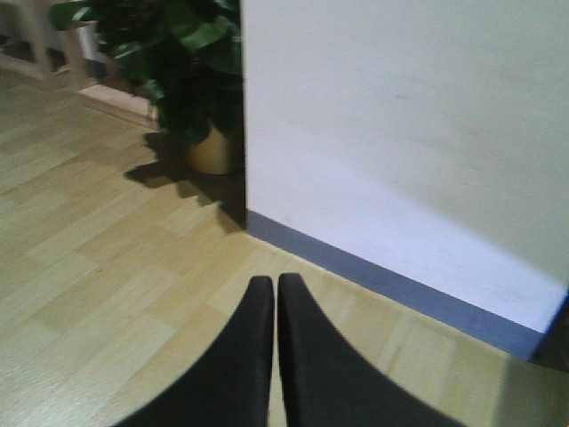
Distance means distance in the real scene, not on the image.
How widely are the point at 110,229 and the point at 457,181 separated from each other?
1.161 meters

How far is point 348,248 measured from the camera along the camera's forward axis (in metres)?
1.338

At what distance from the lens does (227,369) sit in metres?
0.074

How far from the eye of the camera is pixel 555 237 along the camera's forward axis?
980mm

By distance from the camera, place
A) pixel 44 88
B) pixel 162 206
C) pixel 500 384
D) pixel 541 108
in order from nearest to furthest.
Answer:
pixel 541 108 → pixel 500 384 → pixel 162 206 → pixel 44 88

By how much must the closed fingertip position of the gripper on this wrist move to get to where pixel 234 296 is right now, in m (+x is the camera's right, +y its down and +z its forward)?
(-0.123, 0.279, 1.215)

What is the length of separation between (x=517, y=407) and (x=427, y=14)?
36.31 inches

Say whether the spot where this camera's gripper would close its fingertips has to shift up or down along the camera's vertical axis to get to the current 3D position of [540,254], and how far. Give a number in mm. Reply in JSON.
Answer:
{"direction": "down", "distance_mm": 107}

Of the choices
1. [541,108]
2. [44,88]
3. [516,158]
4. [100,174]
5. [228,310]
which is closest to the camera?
[541,108]

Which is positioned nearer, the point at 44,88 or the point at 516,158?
the point at 516,158

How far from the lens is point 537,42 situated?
2.700ft

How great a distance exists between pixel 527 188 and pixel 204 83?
106.0cm

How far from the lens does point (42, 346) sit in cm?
117.6

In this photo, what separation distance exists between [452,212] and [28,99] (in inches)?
92.70

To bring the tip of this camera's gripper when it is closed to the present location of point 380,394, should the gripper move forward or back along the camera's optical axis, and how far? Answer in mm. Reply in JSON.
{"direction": "back", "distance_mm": 54}

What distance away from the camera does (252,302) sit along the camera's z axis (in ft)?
0.330

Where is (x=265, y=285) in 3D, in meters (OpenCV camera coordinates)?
(-0.002, 0.023, 0.111)

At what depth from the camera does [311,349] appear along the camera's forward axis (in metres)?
0.081

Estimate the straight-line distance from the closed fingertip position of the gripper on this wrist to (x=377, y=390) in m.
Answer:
0.055

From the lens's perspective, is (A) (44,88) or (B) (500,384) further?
(A) (44,88)

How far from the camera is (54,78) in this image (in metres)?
2.564

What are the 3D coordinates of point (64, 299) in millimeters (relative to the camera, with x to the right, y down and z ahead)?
(-619, 308, 1309)

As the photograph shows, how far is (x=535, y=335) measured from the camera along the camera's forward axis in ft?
3.712

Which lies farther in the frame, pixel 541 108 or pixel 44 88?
pixel 44 88

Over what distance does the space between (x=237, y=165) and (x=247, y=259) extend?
0.515m

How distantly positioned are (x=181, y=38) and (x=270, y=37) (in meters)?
0.279

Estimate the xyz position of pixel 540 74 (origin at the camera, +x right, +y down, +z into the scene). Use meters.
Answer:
(0.504, -0.229, 0.846)
